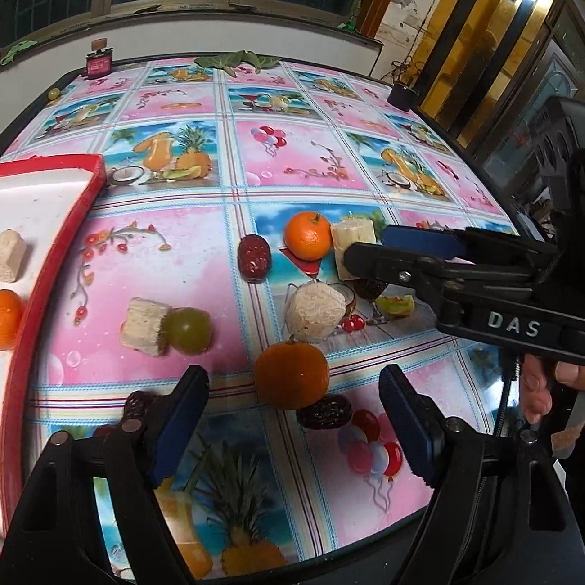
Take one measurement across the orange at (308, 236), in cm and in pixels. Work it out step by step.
Physical size ≈ 3.3 cm
Edge pixels: (308, 211), (308, 260)
Apparent size = 260 − 211 = 49 px
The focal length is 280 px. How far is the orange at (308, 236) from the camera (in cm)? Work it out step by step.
Distance from the camera = focal length × physical size ÷ apparent size = 280 × 3.3 ÷ 49 = 18.9 cm
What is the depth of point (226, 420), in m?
0.129
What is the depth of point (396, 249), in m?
0.133
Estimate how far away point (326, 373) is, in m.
0.128
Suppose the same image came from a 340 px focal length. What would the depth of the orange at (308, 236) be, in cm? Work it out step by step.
Distance from the camera = focal length × physical size ÷ apparent size = 340 × 3.3 ÷ 49 = 22.9 cm
